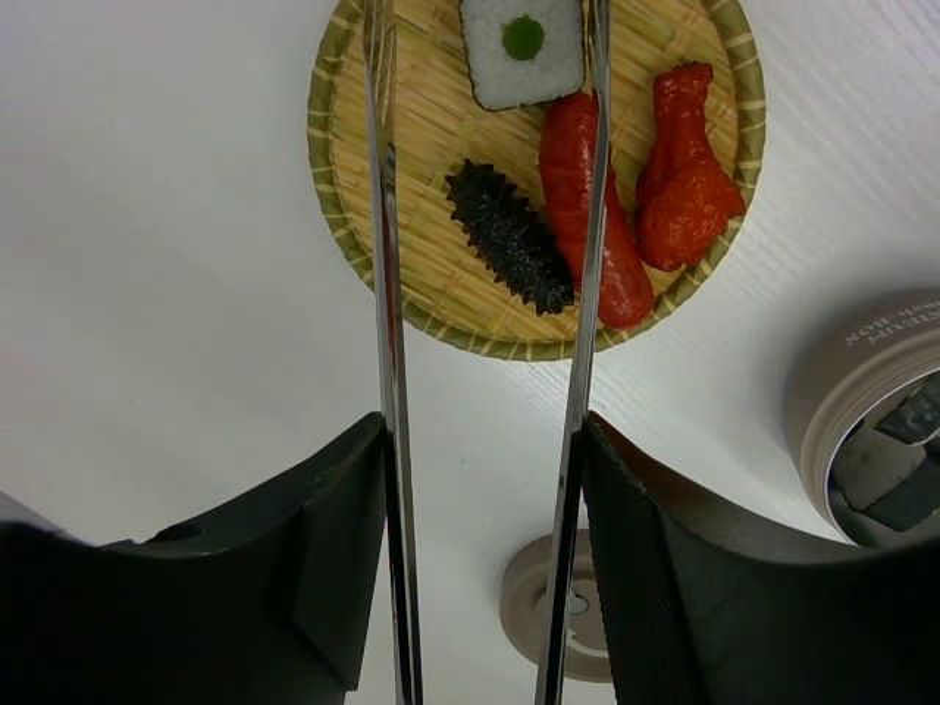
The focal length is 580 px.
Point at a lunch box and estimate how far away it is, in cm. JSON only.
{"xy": [867, 345], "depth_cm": 23.3}
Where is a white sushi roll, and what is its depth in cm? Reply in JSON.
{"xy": [522, 50], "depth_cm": 19.7}
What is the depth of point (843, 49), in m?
0.209
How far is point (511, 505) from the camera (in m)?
0.338
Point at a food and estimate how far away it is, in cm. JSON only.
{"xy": [566, 163], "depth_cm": 21.3}
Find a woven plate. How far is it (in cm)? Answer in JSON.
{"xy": [340, 163], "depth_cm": 24.2}
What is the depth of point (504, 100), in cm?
20.7
